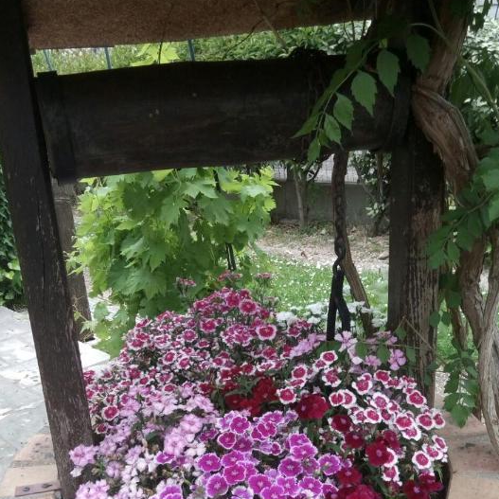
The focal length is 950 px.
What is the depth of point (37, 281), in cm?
153.1
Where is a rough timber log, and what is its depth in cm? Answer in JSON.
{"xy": [198, 115], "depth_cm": 150.5}
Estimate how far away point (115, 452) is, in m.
1.691
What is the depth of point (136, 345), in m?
2.041
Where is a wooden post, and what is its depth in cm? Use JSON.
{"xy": [32, 220], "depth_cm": 149.2}
